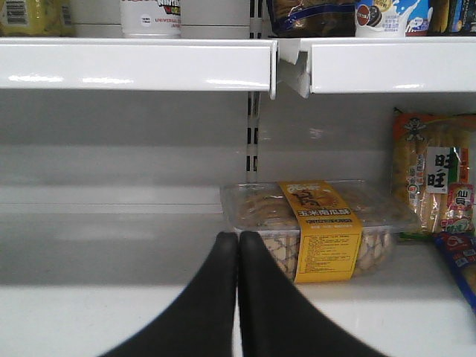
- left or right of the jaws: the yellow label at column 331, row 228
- right
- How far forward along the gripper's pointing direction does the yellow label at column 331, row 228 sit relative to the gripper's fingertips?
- 10.7 inches
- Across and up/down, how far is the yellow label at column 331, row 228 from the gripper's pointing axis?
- right by 4.4 inches; down by 5.9 inches
